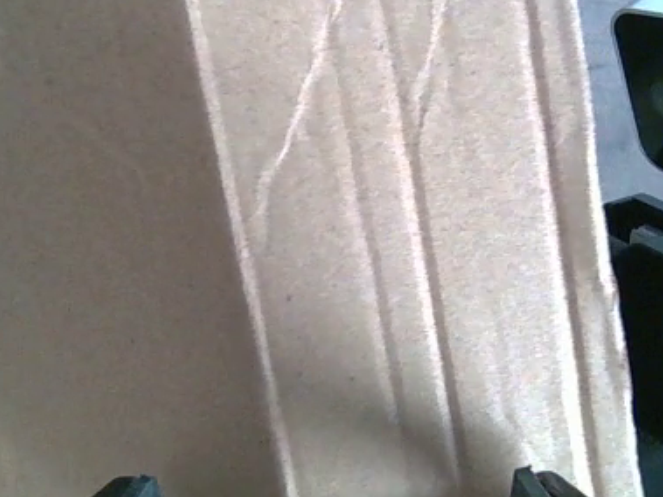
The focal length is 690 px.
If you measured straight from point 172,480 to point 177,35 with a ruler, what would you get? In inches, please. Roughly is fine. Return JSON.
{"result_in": 2}
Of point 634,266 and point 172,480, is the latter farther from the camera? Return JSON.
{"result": false}
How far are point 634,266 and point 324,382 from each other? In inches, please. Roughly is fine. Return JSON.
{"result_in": 4}
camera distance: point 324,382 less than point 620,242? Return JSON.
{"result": true}
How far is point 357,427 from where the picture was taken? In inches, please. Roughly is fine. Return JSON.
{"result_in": 3}
